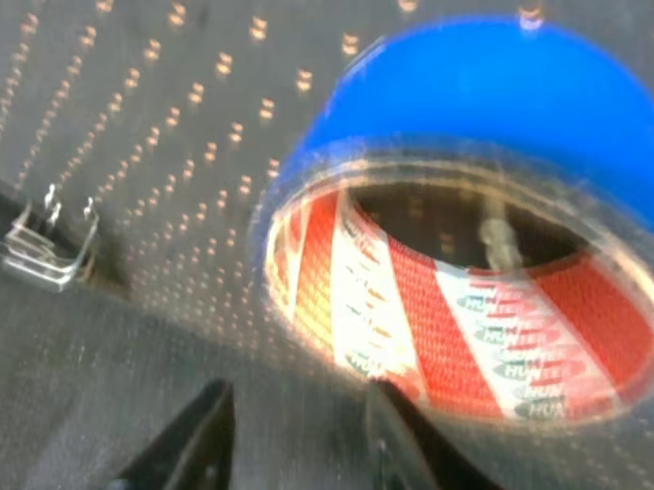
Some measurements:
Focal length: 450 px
Of the point at 56,315 and the point at 260,90, which lies nearer to the camera?
(A) the point at 56,315
(B) the point at 260,90

(B) the point at 260,90

In this image, is the point at 94,66 over 23 cm away from the camera?
(A) No
(B) Yes

(A) No

depth from camera for the point at 6,100
(A) 5.9 cm
(B) 3.2 cm
(C) 19.6 cm
(D) 10.7 cm

(C) 19.6 cm

Compute the depth of the point at 41,296 in camera coordinates.
(A) 65.4 cm
(B) 123.1 cm
(C) 34.7 cm
(D) 231.8 cm

(C) 34.7 cm

Depth reading at the point at 255,221?
(A) 28.3 cm
(B) 19.7 cm
(C) 13.7 cm
(D) 9.5 cm

(B) 19.7 cm

Distance of the point at 98,267 from the lens?
(A) 14.3 cm
(B) 21.0 cm
(C) 31.0 cm

(C) 31.0 cm

How far apart are the point at 255,221 and the point at 56,315 in real space, point to point?
(A) 23.8 cm
(B) 38.6 cm

(A) 23.8 cm

